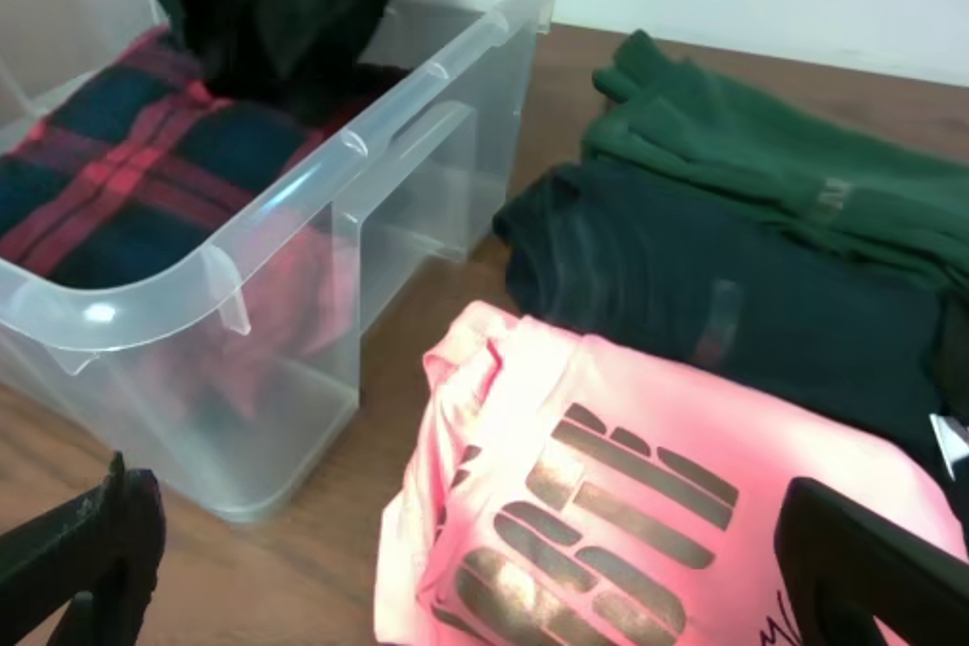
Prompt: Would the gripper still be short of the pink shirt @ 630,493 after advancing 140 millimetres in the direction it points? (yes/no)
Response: no

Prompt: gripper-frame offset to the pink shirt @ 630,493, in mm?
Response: right 53 millimetres, down 74 millimetres, forward 90 millimetres

